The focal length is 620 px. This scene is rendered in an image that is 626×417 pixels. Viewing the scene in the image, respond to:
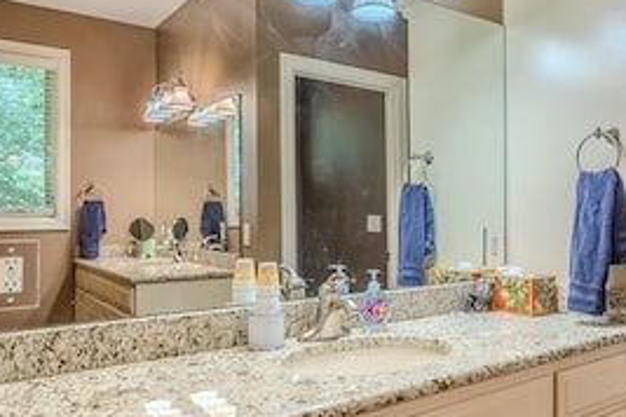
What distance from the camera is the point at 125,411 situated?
118 cm

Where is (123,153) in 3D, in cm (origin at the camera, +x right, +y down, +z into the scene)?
(-42, -13, 164)

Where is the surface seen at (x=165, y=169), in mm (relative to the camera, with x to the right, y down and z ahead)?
(-339, -97, 1684)

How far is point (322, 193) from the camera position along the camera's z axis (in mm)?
1942

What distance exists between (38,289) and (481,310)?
4.14ft

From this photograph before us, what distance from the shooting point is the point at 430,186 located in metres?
2.08

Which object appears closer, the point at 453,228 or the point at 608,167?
the point at 608,167

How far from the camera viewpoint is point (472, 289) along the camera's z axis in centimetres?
206

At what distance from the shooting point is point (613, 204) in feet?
5.53

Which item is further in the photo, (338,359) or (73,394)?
(338,359)

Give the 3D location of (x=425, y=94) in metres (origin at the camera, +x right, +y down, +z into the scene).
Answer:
(0.40, -0.39, 2.08)

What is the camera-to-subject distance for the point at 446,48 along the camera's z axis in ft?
6.92

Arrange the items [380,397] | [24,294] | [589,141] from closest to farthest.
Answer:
[380,397] < [24,294] < [589,141]

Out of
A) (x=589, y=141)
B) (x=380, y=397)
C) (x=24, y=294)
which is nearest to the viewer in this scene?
(x=380, y=397)

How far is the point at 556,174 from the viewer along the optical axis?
6.49ft

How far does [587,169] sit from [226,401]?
1.34 metres

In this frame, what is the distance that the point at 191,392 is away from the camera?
4.19 ft

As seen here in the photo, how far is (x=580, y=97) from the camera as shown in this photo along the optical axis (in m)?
1.90

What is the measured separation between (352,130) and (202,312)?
74cm

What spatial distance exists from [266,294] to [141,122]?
1.70 feet

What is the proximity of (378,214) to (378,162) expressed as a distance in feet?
0.56

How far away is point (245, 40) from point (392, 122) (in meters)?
0.53

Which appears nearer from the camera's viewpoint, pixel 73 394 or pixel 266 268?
pixel 73 394
